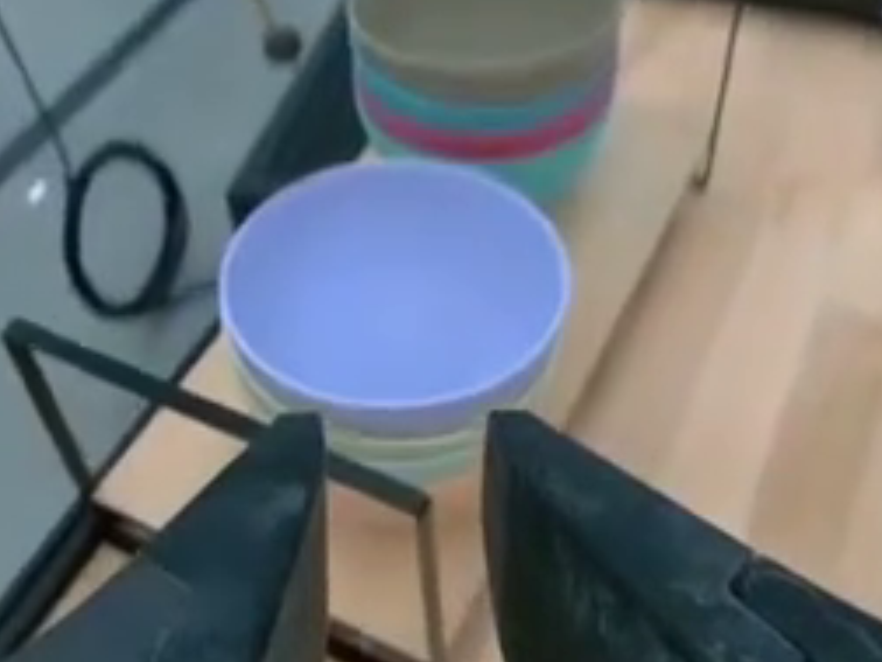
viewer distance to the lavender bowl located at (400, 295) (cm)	50.0
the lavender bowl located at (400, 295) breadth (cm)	14.4
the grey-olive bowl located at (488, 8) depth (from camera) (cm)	65.4
